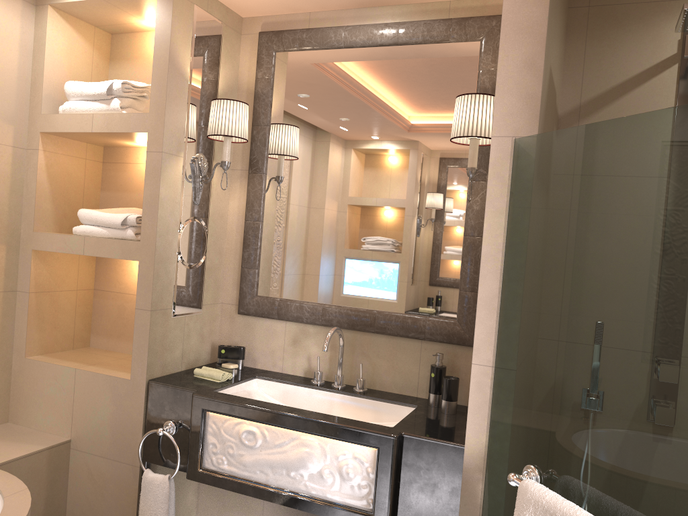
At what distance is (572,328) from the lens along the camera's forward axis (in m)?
3.57

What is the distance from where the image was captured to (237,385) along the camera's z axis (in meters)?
2.49

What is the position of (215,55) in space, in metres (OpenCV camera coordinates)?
(-0.57, -0.90, 2.64)

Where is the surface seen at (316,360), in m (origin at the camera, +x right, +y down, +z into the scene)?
(-0.12, 0.46, 2.67)

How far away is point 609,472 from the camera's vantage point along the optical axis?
328 centimetres

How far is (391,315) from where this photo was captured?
2.50 meters

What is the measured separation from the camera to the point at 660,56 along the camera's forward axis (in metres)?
2.15

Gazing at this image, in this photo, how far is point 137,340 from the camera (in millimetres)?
2428

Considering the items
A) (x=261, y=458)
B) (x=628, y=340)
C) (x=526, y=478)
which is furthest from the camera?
(x=628, y=340)

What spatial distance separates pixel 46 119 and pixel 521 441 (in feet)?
9.35

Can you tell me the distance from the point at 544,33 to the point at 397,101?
0.97 m

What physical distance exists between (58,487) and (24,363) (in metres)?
0.57

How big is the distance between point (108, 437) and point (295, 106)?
5.36 feet

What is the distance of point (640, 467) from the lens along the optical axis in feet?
10.8

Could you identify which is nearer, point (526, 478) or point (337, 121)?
point (526, 478)

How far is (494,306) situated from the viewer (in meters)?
1.64

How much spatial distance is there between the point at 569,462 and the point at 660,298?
1.14 m

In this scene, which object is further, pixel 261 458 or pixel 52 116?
pixel 52 116

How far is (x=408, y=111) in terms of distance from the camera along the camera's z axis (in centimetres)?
249

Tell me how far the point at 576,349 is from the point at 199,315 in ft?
7.25

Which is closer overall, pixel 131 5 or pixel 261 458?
pixel 261 458

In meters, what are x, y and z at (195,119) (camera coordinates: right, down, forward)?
(-0.64, -0.59, 2.55)

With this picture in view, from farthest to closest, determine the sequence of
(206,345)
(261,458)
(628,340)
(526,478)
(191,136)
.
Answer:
(628,340)
(206,345)
(191,136)
(261,458)
(526,478)
